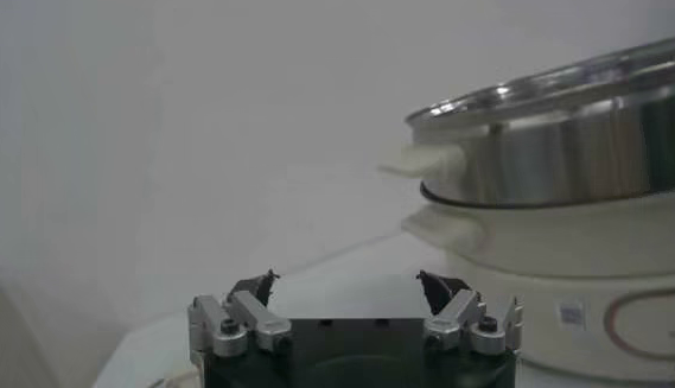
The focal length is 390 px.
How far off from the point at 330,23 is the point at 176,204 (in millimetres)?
381

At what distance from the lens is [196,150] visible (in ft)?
2.010

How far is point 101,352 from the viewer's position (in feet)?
2.111

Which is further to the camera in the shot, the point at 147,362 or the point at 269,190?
the point at 269,190

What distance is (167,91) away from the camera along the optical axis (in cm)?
58.3

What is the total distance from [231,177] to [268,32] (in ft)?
0.770

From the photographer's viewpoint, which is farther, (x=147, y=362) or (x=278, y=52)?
(x=278, y=52)

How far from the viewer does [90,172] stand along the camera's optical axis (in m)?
0.584

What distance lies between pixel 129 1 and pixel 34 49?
147 millimetres

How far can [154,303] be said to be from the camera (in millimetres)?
649

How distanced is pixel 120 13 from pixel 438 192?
524 mm

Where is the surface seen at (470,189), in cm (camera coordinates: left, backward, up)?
(-9.4, -27.8, 0.3)

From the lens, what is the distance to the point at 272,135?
63.4 cm

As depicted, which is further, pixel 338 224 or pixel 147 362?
pixel 338 224

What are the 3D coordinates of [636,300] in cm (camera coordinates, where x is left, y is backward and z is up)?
(-17.7, -23.5, -6.3)

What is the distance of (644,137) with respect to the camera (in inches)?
8.26

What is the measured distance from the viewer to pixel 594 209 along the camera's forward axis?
0.227 m
